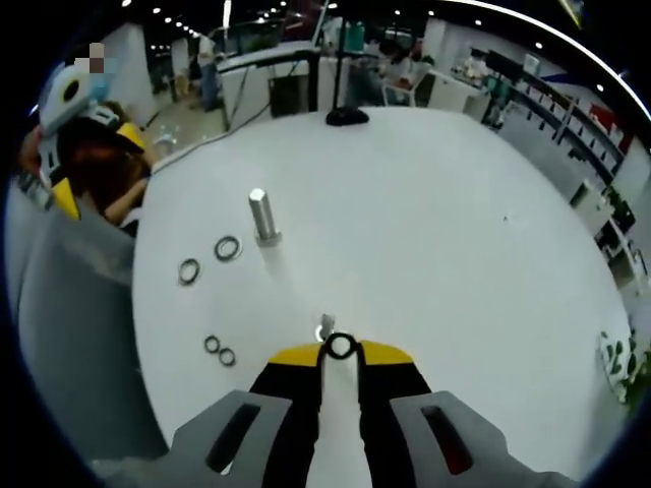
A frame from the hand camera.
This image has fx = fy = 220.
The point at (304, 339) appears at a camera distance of 18.5 centimetres.
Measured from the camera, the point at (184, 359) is 15.7 centimetres away.
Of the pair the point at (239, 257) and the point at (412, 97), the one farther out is the point at (412, 97).
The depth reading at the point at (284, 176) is 31.7 centimetres.
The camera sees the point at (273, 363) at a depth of 7.9 centimetres.
